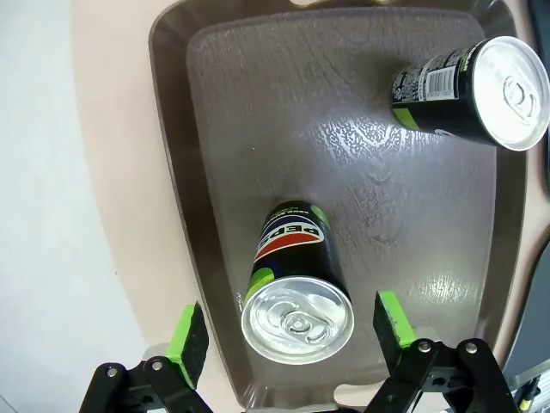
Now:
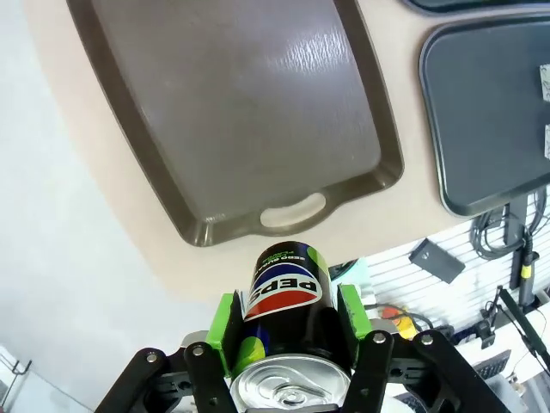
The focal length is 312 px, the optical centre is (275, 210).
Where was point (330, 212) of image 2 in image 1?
hidden
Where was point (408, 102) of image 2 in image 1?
[513, 296]
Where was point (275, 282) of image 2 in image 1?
moved
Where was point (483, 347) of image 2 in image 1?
out of view
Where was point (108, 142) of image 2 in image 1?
[165, 277]
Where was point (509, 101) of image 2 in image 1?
out of view
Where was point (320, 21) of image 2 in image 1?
[477, 204]
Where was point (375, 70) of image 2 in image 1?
[506, 270]
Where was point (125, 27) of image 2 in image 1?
[233, 131]
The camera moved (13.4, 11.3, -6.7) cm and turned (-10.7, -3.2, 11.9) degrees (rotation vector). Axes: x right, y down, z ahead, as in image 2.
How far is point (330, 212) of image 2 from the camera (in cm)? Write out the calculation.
Same point in image 1: hidden, so can't triangulate
Estimated depth ≈ 36.9 cm
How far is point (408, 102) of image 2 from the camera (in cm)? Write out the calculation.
Same point in image 1: (513, 296)
Lens distortion: too large to triangulate
Estimated depth ≈ 32.6 cm
